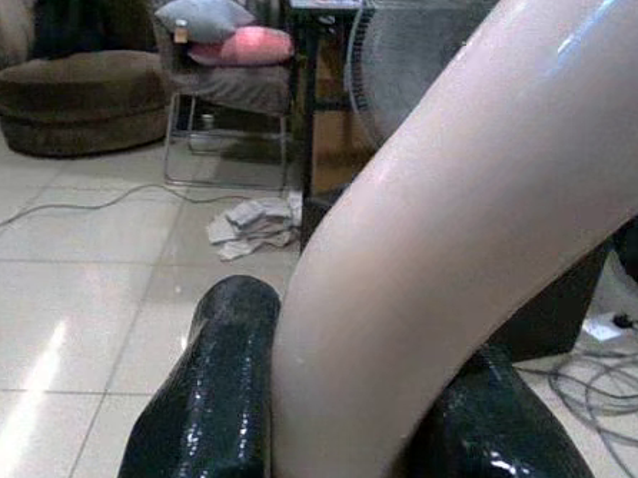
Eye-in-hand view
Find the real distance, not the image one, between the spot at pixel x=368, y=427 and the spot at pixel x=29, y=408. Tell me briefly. Straight line: 1.167 m.
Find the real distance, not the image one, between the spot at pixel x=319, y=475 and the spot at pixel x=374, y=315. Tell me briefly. Straight line: 0.023 m.
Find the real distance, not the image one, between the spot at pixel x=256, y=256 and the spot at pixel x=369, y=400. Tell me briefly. Straight line: 1.535 m.
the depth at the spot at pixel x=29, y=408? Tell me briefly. I'd say 1.052 m.
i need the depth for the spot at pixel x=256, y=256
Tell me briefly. Roughly 1.590 m.
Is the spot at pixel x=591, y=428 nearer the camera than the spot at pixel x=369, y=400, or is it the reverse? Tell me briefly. The spot at pixel x=369, y=400 is closest.
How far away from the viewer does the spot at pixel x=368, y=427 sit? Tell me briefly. Depth: 0.067 m.
